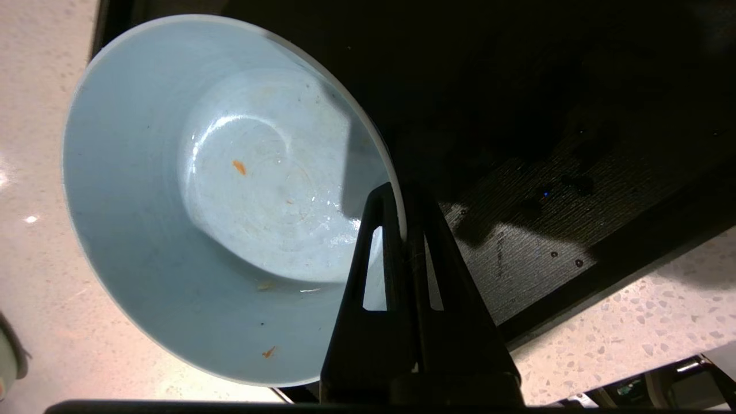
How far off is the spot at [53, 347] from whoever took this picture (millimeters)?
Around 441 millimeters.
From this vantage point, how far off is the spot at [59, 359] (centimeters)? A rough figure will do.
45 centimeters, roughly.
